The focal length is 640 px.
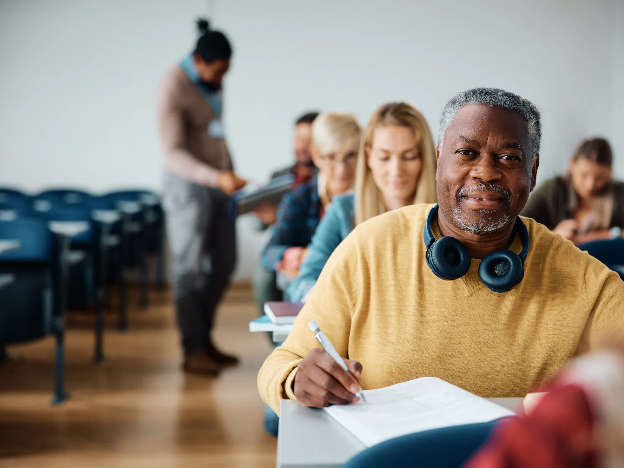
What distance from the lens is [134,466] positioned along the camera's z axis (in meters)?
2.43

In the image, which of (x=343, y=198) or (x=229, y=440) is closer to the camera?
(x=343, y=198)

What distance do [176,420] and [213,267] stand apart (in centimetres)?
117

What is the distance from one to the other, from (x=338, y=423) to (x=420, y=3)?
21.3 ft

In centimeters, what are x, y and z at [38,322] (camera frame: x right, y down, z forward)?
(-124, 40, 293)

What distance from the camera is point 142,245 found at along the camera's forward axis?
18.6 feet

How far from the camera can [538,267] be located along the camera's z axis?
3.81 feet

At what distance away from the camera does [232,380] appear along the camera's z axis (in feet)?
11.6

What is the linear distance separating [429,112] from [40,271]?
4.52m

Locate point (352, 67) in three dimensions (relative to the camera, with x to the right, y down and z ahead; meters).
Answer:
(0.42, -1.75, 6.70)

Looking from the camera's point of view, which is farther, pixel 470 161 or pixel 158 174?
pixel 158 174

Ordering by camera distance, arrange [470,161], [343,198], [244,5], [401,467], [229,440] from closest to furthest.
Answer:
1. [401,467]
2. [470,161]
3. [343,198]
4. [229,440]
5. [244,5]

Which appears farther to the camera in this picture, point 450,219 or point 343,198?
point 343,198

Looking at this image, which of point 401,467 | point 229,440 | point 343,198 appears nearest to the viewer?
point 401,467

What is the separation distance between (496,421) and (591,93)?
266 inches

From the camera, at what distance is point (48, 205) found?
567 centimetres

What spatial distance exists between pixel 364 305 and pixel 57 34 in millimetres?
6528

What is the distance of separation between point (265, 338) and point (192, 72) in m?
1.93

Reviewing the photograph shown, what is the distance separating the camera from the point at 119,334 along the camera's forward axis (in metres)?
4.57

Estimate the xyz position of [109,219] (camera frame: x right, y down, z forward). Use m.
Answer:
(-1.41, -0.10, 4.48)

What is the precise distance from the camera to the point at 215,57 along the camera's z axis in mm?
3606

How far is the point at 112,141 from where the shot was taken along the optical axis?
6.80 meters

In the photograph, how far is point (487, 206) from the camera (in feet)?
3.75
